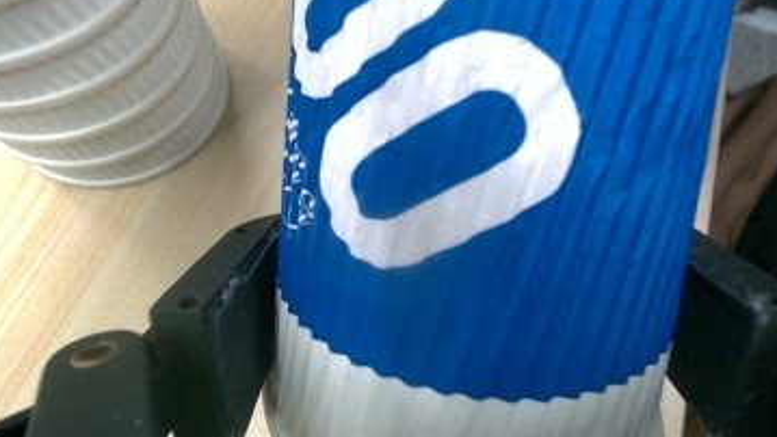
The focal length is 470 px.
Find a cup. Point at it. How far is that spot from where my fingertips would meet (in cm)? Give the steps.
Where the fingertips would meet: at (451, 243), depth ≈ 11.4 cm
Cup: at (505, 74), depth ≈ 4.5 cm
Ahead = object depth - fingertip depth = 4.5 - 11.4 = -6.9 cm
Right of the fingertips ≈ -0.1 cm
Down from the fingertips ≈ -2.1 cm
Straight-line distance = sqrt(ahead^2 + right^2 + down^2) = sqrt((-6.9)^2 + (-0.1)^2 + (-2.1)^2) = 7.2 cm
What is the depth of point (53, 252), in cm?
15.4
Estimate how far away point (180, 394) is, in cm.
6.5
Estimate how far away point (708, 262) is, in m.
0.07
